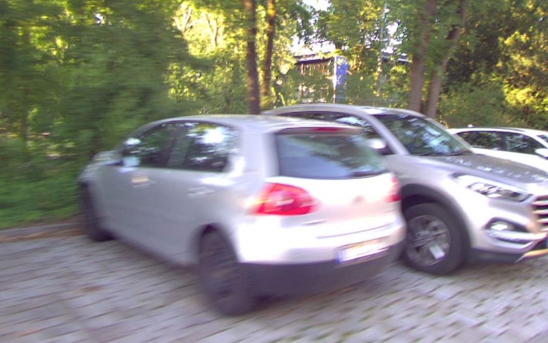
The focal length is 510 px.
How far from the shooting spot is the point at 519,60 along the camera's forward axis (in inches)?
744

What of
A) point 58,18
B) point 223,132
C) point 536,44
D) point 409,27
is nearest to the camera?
point 223,132

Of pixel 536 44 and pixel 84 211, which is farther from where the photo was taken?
pixel 536 44

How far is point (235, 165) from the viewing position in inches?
152

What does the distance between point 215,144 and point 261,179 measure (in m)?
0.99

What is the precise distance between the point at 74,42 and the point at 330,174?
221 inches

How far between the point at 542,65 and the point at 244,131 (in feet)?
58.9

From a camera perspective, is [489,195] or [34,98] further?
[34,98]

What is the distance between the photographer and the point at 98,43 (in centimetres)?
786

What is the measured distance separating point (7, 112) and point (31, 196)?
3.20 metres

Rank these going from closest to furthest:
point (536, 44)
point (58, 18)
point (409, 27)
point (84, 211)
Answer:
point (84, 211) < point (58, 18) < point (409, 27) < point (536, 44)

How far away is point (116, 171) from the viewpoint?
5238 mm

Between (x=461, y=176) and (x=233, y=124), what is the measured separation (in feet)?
7.37

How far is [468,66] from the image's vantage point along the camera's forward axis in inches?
915

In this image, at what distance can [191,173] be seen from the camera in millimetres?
4210

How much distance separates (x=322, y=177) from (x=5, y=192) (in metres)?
4.62

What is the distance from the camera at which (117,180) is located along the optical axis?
205 inches

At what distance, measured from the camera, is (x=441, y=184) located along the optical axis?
497 centimetres

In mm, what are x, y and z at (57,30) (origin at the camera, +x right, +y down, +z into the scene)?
(-3658, -2282, 8387)

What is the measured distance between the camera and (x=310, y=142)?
392cm

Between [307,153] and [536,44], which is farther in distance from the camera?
[536,44]

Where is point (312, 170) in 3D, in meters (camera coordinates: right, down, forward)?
(0.28, -0.01, 3.66)

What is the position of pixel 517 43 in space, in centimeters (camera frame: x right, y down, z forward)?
(953, -482, 1956)
